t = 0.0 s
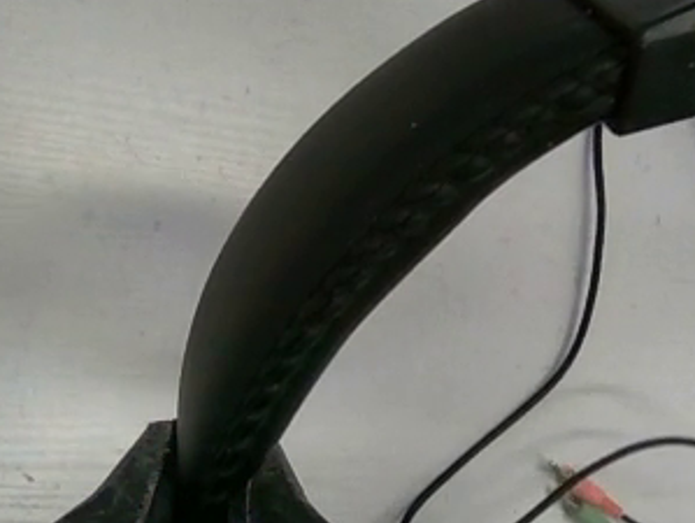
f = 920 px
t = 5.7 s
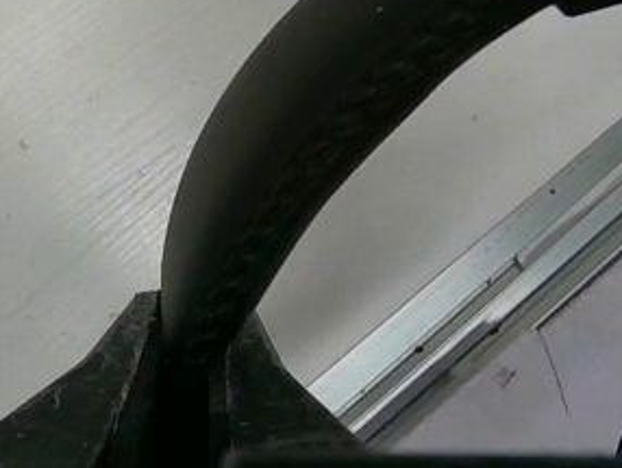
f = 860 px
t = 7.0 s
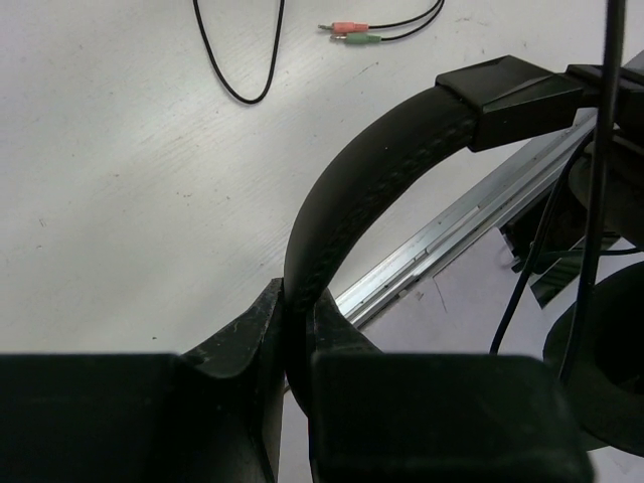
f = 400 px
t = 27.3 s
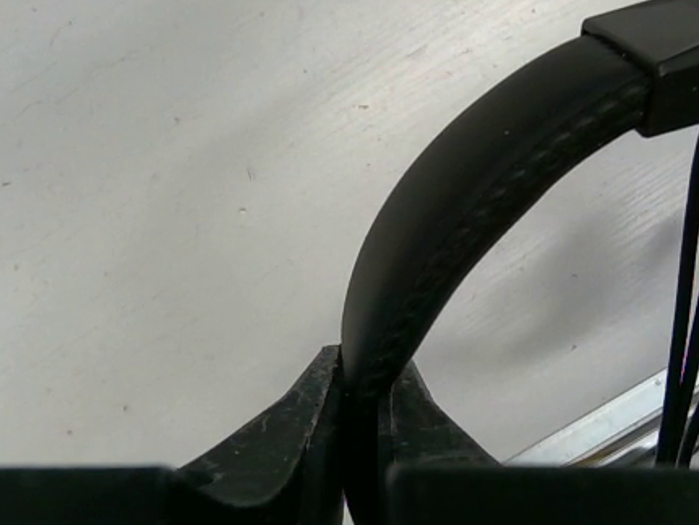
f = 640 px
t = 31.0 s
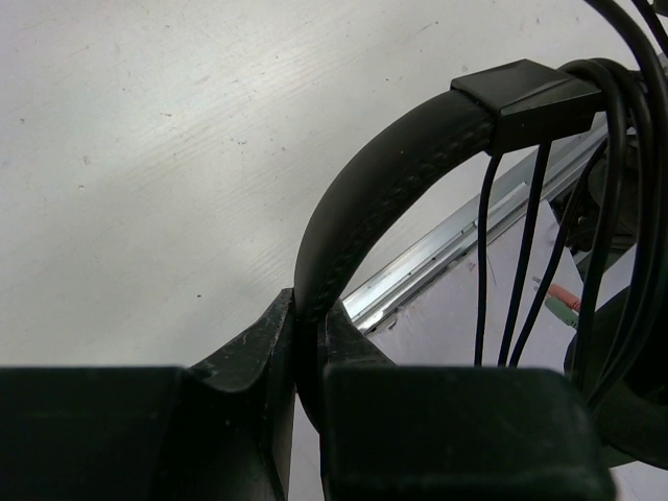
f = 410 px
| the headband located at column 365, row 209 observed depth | 9.5 cm |
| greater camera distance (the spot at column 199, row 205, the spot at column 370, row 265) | the spot at column 370, row 265 |
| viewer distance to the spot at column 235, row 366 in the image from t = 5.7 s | 10.6 cm |
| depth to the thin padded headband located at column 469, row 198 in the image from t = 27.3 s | 9.4 cm |
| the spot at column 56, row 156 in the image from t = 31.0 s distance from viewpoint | 28.5 cm |
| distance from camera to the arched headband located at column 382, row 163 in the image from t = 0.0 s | 9.5 cm |
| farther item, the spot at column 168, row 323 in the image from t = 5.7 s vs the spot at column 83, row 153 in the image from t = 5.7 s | the spot at column 83, row 153 in the image from t = 5.7 s |
